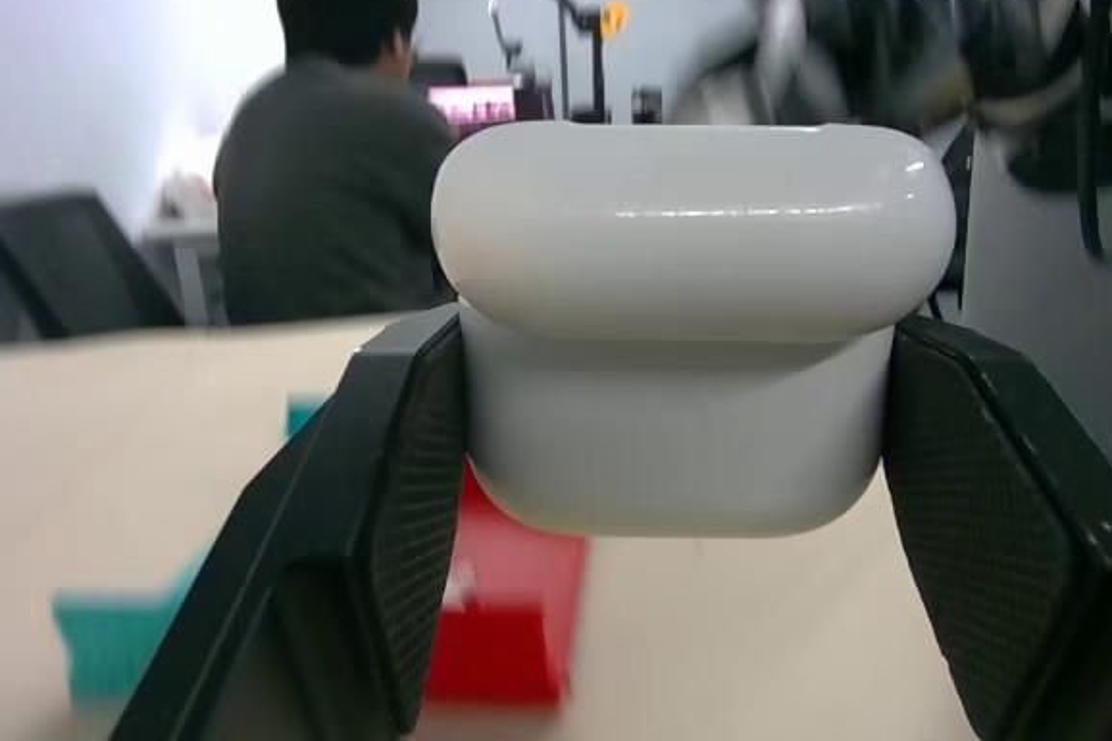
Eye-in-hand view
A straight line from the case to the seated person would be 90.3 centimeters long.
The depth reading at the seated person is 90.6 centimeters.
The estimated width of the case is 4.9 centimeters.
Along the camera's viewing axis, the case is 7.9 centimeters out.
